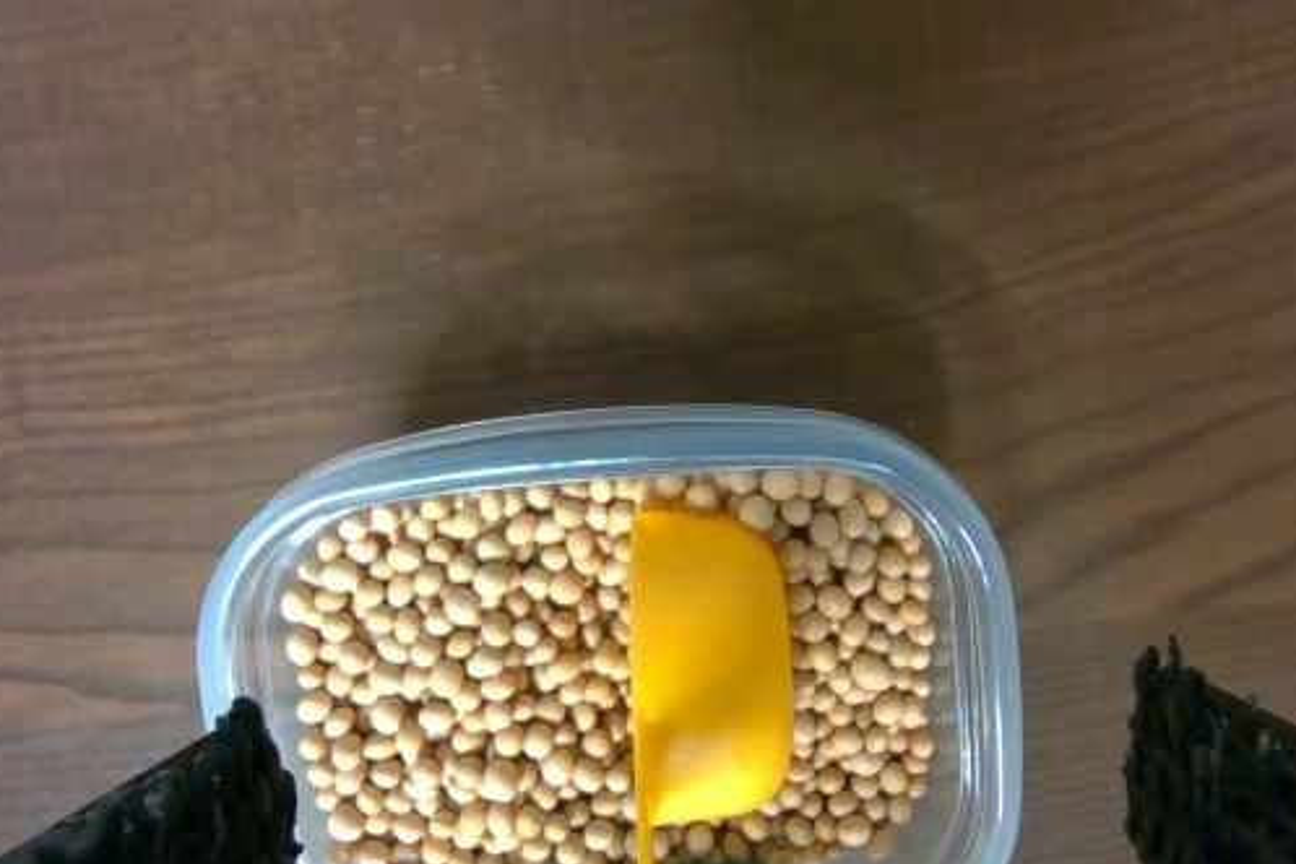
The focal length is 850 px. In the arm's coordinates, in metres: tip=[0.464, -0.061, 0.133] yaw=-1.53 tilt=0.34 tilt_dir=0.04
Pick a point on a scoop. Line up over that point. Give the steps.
Scoop: at (709, 607)
Where the gripper would land: (682, 613)
Offset right in the image ≈ 0.005 m
Offset up in the image ≈ 0.001 m
Image right, in the arm's axes = (cos(yaw), sin(yaw)) = (cos(-1.53), sin(-1.53)) = (0.041, -0.999)
Image up, in the arm's axes = (-sin(yaw), cos(yaw)) = (0.999, 0.041)
Move = offset right × image right + offset up × image up = 0.005 × (0.041, -0.999) + 0.001 × (0.999, 0.041) = (0.001, -0.005) m
Goal = tip + move = (0.464, -0.061) + (0.001, -0.005) = (0.465, -0.066) m
Distance to move = √(0.001² + (-0.005)²) = 0.005 m
Lined up before moving (within 0.02 m)? 0.005 < 0.02, so yes
